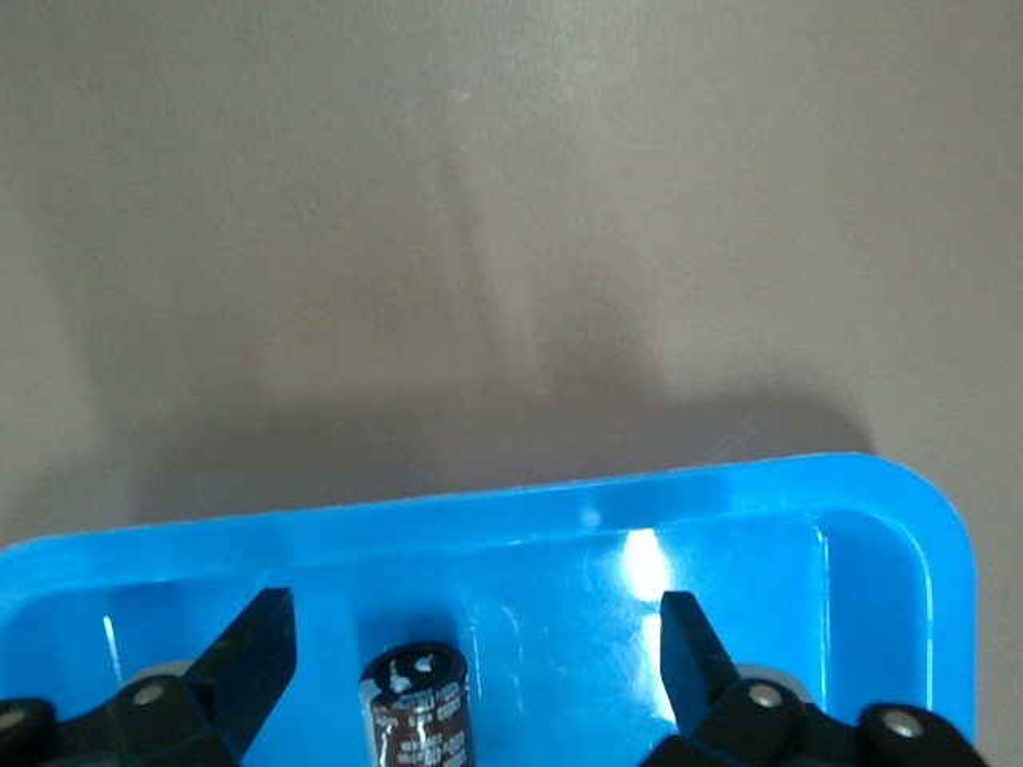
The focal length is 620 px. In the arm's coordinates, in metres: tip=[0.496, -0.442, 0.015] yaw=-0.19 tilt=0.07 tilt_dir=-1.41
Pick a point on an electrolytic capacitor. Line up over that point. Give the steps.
Electrolytic capacitor: at (417, 713)
Going straight down, the gripper lands at: (480, 587)
Offset right in the picture ≈ -0.016 m
Offset up in the picture ≈ -0.020 m
Picture right, in the arm's axes = (cos(yaw), sin(yaw)) = (cos(-0.19), sin(-0.19)) = (0.982, -0.189)
Picture up, in the arm's axes = (-sin(yaw), cos(yaw)) = (0.189, 0.982)
Move = offset right × picture right + offset up × picture up = -0.016 × (0.982, -0.189) + (-0.020) × (0.189, 0.982) = (-0.019, -0.017) m
Target = tip + move = (0.496, -0.442) + (-0.019, -0.017) = (0.477, -0.459) m
Distance to move = √((-0.019)² + (-0.017)²) = 0.025 m
Lined up to begin with (within 0.02 m)? 0.025 ≥ 0.02, so no
